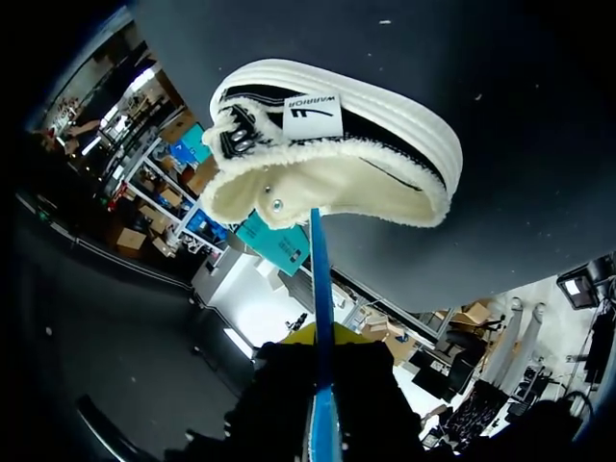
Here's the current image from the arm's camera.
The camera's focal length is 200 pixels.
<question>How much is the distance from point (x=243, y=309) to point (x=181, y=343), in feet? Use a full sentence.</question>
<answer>Taking depth into account, point (x=243, y=309) and point (x=181, y=343) are 4.5ft apart.</answer>
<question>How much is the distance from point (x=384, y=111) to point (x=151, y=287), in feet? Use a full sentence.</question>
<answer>Taking depth into account, point (x=384, y=111) and point (x=151, y=287) are 13.4ft apart.</answer>
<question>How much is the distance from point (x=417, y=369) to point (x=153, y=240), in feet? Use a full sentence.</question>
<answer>Taking depth into account, point (x=417, y=369) and point (x=153, y=240) are 13.6ft apart.</answer>
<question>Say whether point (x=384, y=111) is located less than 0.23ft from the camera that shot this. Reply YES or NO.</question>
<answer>NO.</answer>
